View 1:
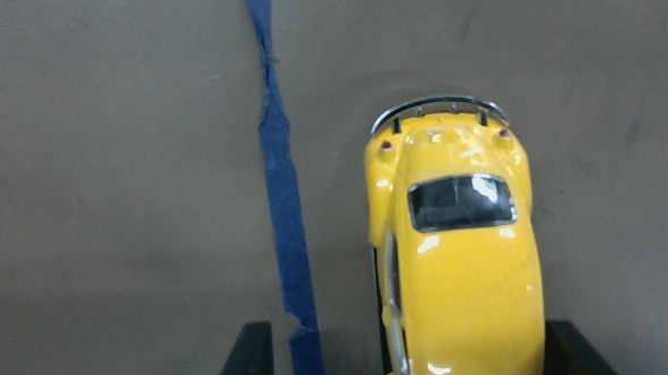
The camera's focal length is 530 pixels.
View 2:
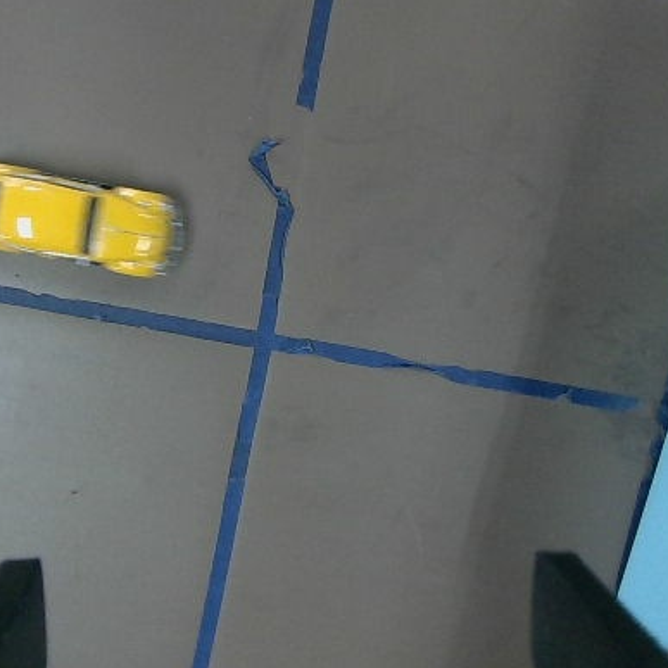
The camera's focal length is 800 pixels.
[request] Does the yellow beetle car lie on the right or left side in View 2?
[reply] Left.
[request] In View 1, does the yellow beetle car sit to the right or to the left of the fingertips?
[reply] Right.
